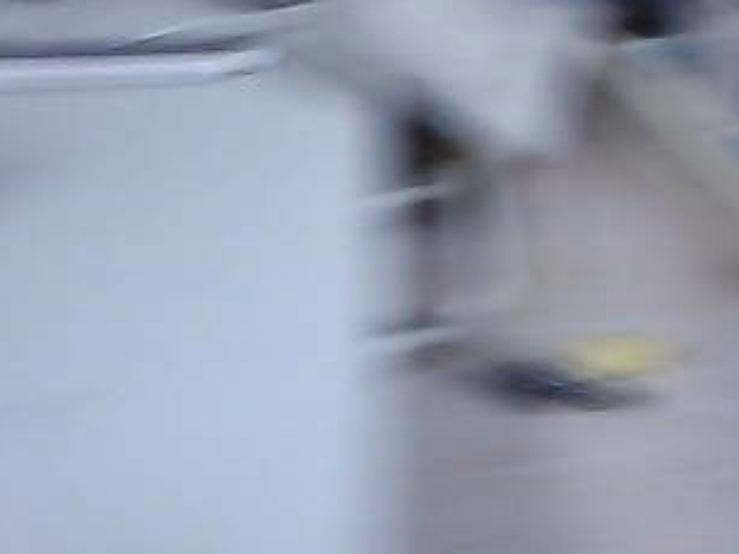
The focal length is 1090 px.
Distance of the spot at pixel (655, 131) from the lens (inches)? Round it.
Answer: Approximately 17 inches.
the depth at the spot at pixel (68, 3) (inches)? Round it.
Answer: Approximately 19 inches.
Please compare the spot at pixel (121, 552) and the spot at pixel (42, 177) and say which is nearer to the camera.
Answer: The spot at pixel (121, 552).
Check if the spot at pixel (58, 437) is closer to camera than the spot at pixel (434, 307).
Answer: Yes.
